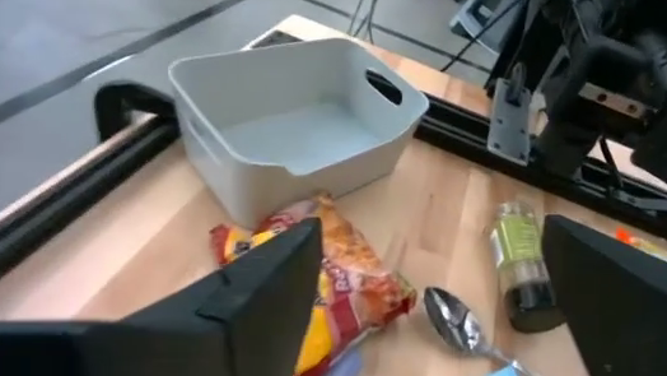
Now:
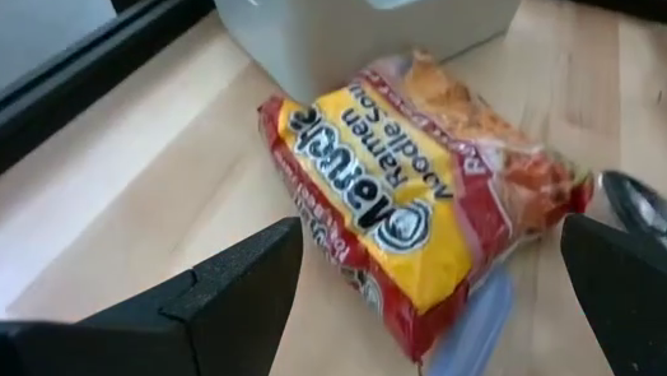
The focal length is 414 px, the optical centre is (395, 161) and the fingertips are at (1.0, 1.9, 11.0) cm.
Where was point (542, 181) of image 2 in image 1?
[384, 295]
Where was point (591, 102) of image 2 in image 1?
[438, 231]
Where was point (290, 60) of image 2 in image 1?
[236, 199]
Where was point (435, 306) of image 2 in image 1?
[307, 371]
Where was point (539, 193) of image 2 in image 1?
[381, 302]
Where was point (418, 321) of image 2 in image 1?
out of view
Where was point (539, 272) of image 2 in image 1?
[380, 350]
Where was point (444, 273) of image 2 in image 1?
[315, 350]
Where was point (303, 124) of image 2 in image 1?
[241, 251]
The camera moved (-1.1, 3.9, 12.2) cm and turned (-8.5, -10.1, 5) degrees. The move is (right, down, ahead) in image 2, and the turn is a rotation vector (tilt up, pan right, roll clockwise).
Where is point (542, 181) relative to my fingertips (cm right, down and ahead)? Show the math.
In image 1: (384, 295)
Lens distortion: small
With the camera's turn undone = (384, 295) rotated by (8.5, 10.1, -5) degrees = (465, 228)
Shift in x = 465 − 542 = -77 px
Pixels from centre = 465 − 395 = 70 px
Depth = (focal length × move right − pixels from centre × move ahead) / shift = (414 × (-1.1) − 70 × 12.2) / (-77) = (-455.4 − 854) / (-77) = -1309.4 / (-77) = 17.0 cm
Right of the camera = (x − centre x) × depth / focal length = (542 − 395) × 17.0 / 414 = 6.0 cm
Down from the camera = (y − centre y) × depth / focal length = (181 − 161) × 17.0 / 414 = 0.8 cm
Offset = (right, down, depth) − fingertips = (6.0, 0.8, 17.0) − (1.0, 1.9, 11.0) = (5.0, -1.1, 6.0) cm
If I closed now, would that point be between the fingertips? no
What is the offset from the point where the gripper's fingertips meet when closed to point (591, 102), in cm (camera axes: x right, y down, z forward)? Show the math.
In image 1: (438, 231)
Lens distortion: small
With the camera's turn undone = (438, 231) rotated by (8.5, 10.1, -5) degrees = (516, 163)
Shift in x = 516 − 591 = -75 px
Pixels from centre = 516 − 395 = 121 px
Depth = (focal length × move right − pixels from centre × move ahead) / shift = (414 × (-1.1) − 121 × 12.2) / (-75) = (-455.4 − 1476.2) / (-75) = -1931.6 / (-75) = 25.8 cm
Right of the camera = (x − centre x) × depth / focal length = (591 − 395) × 25.8 / 414 = 12.2 cm
Down from the camera = (y − centre y) × depth / focal length = (102 − 161) × 25.8 / 414 = -3.7 cm
Offset = (right, down, depth) − fingertips = (12.2, -3.7, 25.8) − (1.0, 1.9, 11.0) = (11.2, -5.6, 14.8) cm
If I closed now, would that point be between the fingertips? no
